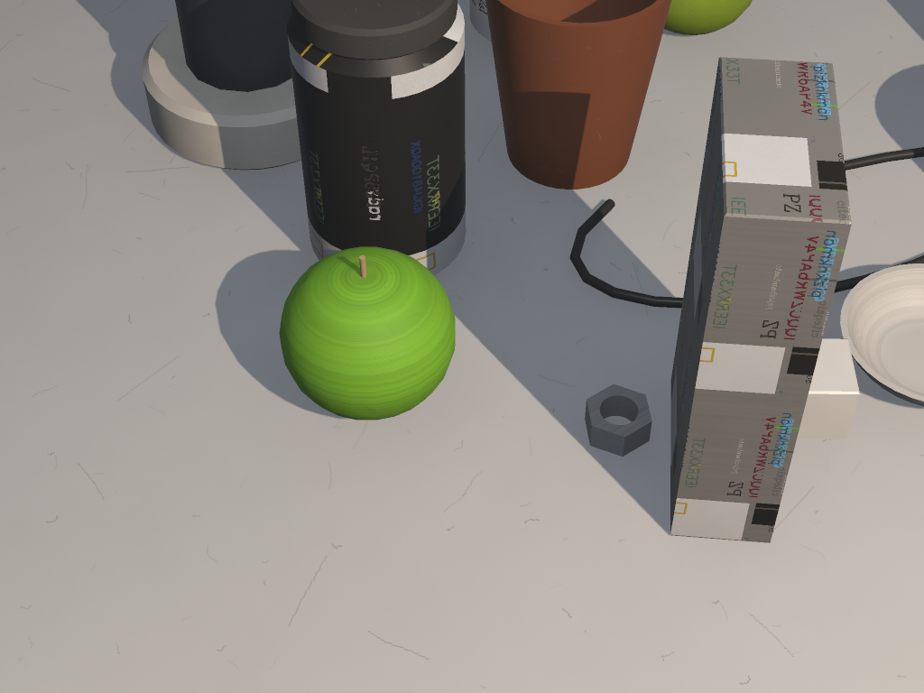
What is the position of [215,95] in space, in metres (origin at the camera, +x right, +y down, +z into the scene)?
(-0.124, -0.126, 0.739)

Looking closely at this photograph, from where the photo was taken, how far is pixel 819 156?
48.8cm

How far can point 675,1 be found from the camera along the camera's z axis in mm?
791

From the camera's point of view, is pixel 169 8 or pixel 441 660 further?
pixel 169 8

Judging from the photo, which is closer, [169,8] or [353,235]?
[353,235]

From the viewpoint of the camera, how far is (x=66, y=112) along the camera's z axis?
2.581ft

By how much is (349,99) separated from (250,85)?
0.145 meters

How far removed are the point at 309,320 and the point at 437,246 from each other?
0.335ft

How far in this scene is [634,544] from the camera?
59.6 centimetres

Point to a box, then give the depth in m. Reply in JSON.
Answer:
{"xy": [755, 293], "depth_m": 0.493}

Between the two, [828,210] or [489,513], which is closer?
[828,210]

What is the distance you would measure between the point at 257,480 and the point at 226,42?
23.0cm

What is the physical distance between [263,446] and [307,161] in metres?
0.129

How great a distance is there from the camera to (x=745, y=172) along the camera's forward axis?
1.583ft

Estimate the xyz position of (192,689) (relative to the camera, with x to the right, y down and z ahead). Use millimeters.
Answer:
(-101, 129, 553)

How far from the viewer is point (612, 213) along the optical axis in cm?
73.0

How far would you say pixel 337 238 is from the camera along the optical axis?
0.674 metres

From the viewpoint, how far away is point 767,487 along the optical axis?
56.9cm
